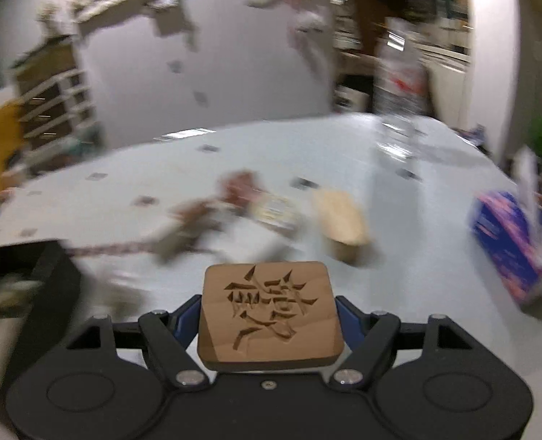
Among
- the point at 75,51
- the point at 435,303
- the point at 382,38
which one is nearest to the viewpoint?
the point at 435,303

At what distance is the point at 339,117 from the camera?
54.2cm

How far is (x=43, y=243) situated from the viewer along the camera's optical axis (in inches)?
8.78

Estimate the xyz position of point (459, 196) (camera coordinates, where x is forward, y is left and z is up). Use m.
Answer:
(0.308, -0.262, 0.036)

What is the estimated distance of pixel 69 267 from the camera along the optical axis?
0.22 metres

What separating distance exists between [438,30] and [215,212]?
119.57 inches

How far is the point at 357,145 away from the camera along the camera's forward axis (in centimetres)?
44.1

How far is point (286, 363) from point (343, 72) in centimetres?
113.9

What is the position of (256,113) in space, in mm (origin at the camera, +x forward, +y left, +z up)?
(1143, 65, 480)

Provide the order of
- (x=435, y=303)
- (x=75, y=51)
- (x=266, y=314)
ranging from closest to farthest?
(x=266, y=314)
(x=435, y=303)
(x=75, y=51)

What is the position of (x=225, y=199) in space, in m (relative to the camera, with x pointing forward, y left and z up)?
(0.320, 0.055, 0.024)

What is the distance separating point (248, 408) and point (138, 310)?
225 mm

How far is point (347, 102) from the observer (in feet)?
3.42

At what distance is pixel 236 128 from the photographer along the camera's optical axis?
1.812 ft

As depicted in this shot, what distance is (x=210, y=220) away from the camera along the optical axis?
32.1cm

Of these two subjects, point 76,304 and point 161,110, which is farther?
point 161,110

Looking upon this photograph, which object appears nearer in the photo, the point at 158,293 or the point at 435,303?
the point at 435,303

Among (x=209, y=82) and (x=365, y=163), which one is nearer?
(x=365, y=163)

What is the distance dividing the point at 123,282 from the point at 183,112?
109.0 cm

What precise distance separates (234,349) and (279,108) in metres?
1.17

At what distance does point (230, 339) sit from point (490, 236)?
0.903ft

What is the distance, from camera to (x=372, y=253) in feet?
0.83

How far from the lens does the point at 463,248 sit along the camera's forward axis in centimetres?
23.9
